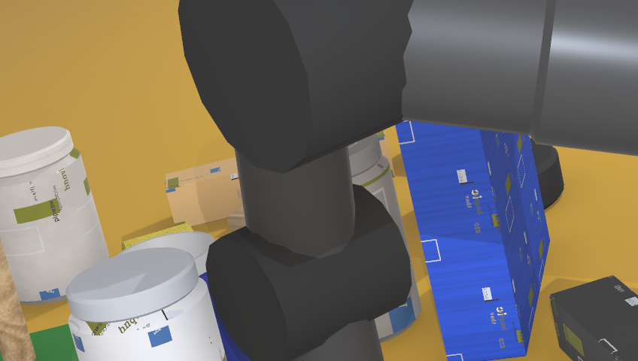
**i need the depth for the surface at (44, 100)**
Roughly 2.10 m from the viewpoint.

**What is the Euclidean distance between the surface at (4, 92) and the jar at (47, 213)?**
It comes to 0.79 m.

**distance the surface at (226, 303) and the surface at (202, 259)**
That's roughly 0.22 m.

